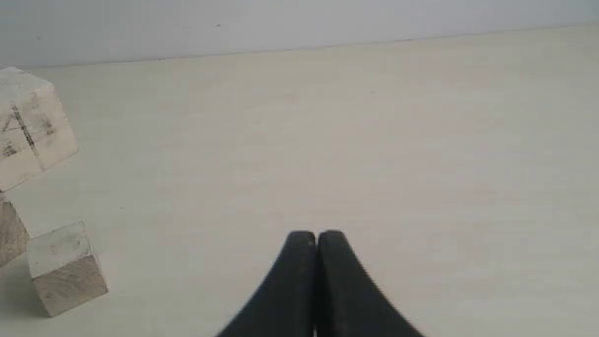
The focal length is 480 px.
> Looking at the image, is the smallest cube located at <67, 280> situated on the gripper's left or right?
Left
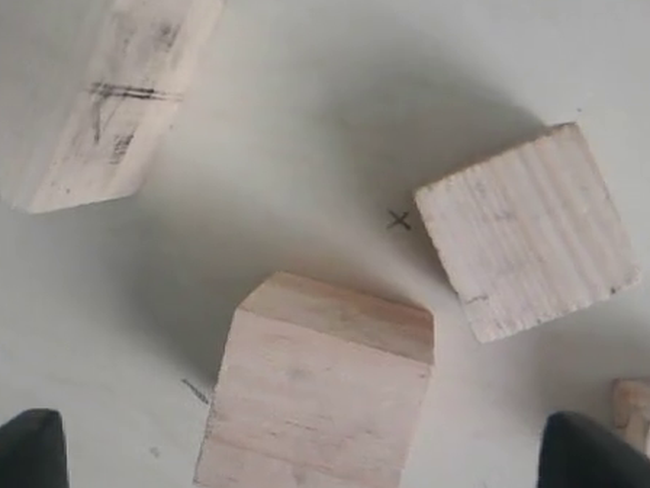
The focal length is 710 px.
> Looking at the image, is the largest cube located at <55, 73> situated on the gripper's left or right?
Left
